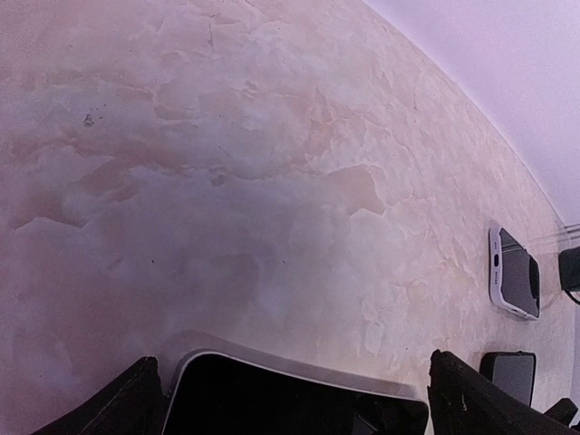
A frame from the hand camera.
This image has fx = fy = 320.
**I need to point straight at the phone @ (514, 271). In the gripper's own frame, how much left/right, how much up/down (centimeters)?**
The alignment correction needed for the phone @ (514, 271) in the gripper's frame is 21.6 cm right and 7.2 cm down.

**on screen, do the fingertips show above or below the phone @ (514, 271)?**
In the camera image, the fingertips are below the phone @ (514, 271).

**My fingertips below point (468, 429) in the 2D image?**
No.

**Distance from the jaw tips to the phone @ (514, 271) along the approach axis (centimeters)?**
Only counting the approach direction, the phone @ (514, 271) is forward of the fingertip plane by 14.3 cm.

